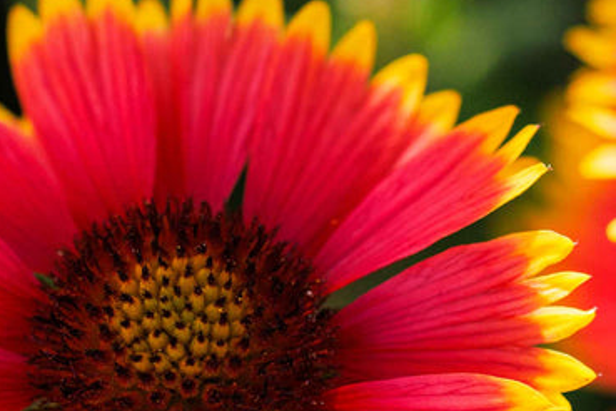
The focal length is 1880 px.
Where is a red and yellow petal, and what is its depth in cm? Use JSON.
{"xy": [454, 313], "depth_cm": 14.1}
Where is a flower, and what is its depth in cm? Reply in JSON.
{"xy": [167, 331], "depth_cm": 14.9}
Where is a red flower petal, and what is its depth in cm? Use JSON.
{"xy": [89, 94], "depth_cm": 15.5}
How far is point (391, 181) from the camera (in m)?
0.148
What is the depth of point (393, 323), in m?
0.146
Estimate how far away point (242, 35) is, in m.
0.156
